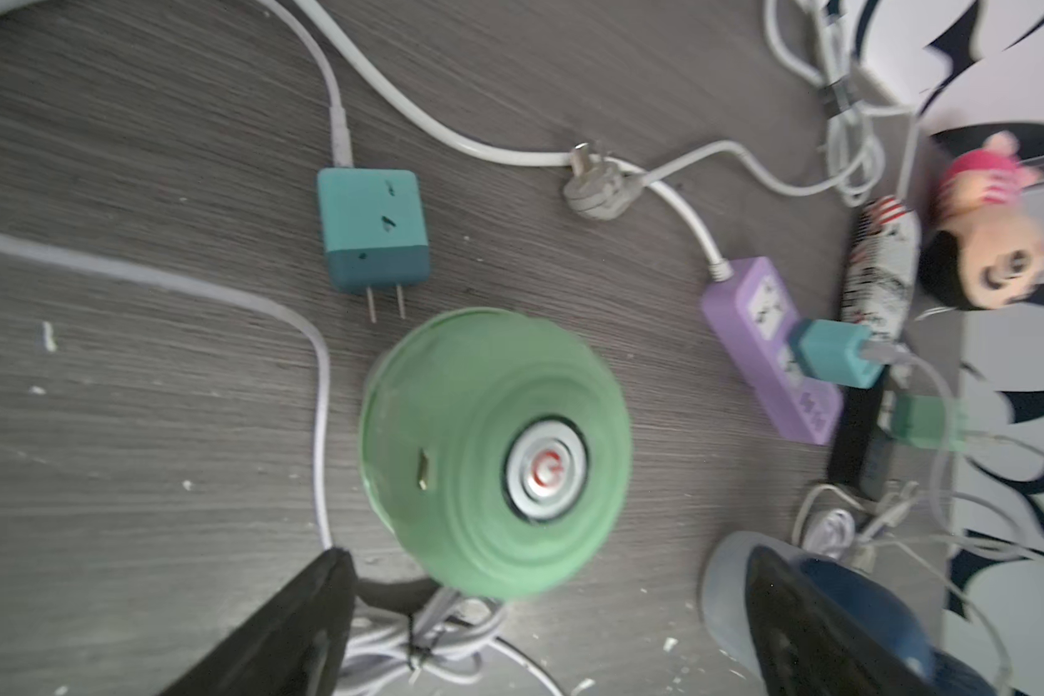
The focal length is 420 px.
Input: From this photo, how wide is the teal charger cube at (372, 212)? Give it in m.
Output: 0.04 m
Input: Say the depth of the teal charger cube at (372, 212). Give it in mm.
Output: Close to 174 mm.
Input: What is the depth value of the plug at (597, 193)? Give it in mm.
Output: Around 233 mm.
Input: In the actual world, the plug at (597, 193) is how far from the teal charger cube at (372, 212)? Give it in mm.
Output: Best guess: 120 mm.
